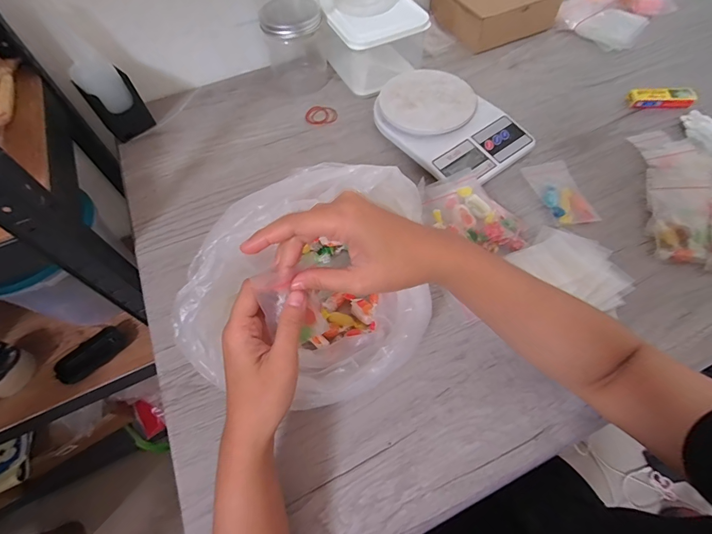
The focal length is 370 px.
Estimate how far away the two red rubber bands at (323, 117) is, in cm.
56.2
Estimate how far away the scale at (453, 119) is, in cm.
50.8
